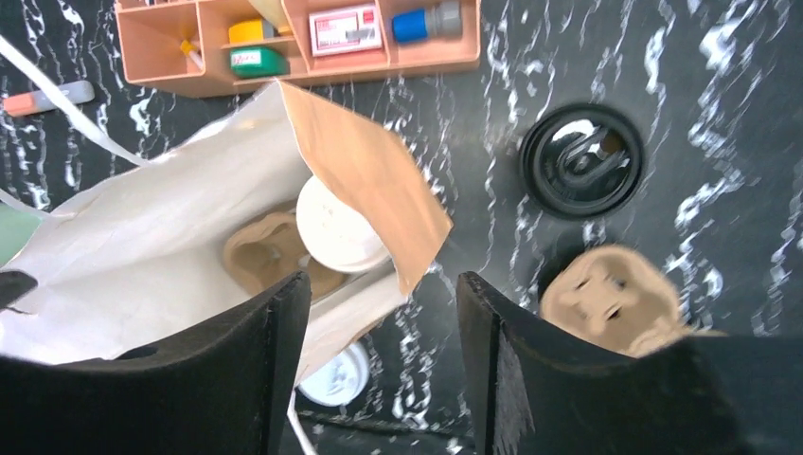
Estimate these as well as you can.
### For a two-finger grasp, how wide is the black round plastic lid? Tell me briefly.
The width across the black round plastic lid works out to 3.2 in.

